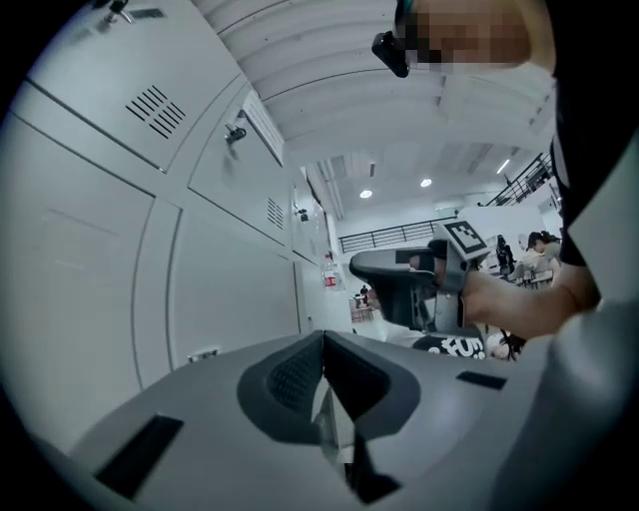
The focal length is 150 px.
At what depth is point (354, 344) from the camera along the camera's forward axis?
83mm

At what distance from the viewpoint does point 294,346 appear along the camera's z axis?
0.083 meters

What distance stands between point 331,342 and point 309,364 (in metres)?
0.021

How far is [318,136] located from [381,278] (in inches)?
70.72

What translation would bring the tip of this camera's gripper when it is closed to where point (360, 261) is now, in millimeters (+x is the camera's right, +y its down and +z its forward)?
(48, -45, 94)

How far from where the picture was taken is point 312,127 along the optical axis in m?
1.323

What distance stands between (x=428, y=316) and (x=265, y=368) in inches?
7.38

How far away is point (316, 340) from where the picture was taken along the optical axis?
3.80 inches

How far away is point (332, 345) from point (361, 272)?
0.413 ft

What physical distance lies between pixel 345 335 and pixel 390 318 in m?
0.145

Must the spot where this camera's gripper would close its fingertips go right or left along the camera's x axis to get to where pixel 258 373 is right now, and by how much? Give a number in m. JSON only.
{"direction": "left", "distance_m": 0.035}

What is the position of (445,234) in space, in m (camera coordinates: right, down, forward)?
(0.160, -0.028, 0.159)

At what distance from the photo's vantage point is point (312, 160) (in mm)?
1476

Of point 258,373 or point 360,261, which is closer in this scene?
point 258,373

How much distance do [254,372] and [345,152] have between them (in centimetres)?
175.1

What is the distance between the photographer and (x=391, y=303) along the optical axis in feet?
0.668

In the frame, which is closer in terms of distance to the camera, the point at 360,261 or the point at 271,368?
the point at 271,368

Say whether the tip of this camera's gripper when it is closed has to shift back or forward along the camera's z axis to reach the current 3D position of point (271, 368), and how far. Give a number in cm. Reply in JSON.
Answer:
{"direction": "back", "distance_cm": 5.2}

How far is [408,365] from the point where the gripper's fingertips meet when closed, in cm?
6.4

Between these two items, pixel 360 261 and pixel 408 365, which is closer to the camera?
pixel 408 365

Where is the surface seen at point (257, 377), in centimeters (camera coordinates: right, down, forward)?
(-2.7, 5.1, 5.0)

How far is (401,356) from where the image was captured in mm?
65

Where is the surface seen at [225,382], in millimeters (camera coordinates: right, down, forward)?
(-38, 51, 44)

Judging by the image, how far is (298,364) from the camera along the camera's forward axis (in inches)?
2.97

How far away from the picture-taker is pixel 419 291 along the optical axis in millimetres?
181
